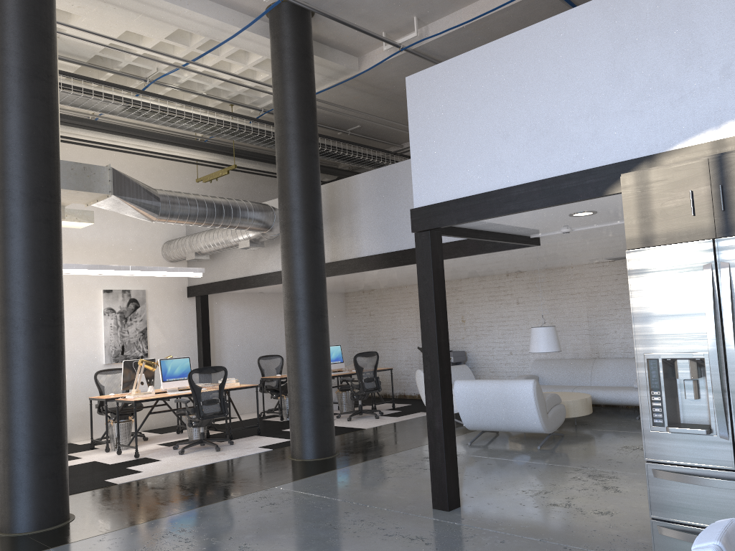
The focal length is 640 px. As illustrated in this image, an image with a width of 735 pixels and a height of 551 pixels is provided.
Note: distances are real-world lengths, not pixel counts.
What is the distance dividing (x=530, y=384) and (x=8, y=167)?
5.45 metres

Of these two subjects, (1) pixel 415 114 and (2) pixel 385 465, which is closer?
(1) pixel 415 114

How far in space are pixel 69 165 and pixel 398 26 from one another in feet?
15.0

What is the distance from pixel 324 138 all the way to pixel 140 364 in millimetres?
5072

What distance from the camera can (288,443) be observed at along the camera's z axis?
8447 millimetres

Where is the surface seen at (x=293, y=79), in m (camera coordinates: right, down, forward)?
(-0.88, -2.45, 7.57)

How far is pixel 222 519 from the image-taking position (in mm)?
5081

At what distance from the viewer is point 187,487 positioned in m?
6.25

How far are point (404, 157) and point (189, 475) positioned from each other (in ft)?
25.8

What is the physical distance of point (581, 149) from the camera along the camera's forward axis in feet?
13.8

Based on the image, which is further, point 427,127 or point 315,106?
point 315,106

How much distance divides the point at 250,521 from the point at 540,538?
2.21 m

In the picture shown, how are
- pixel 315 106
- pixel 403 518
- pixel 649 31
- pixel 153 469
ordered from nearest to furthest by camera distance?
pixel 649 31 → pixel 403 518 → pixel 153 469 → pixel 315 106

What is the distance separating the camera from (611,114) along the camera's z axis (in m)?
4.07

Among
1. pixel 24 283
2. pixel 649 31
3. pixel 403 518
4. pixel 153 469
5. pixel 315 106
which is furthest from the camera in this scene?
pixel 315 106

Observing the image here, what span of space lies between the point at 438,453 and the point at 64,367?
10.6 feet

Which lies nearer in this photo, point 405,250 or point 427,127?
point 427,127

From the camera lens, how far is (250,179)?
1254 cm

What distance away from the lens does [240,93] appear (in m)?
9.89

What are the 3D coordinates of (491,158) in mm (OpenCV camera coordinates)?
(911, -931, 4685)

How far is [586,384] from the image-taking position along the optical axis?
982cm

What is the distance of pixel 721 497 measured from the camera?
3.00 m

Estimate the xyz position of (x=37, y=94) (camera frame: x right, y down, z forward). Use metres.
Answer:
(-2.78, -1.61, 5.36)
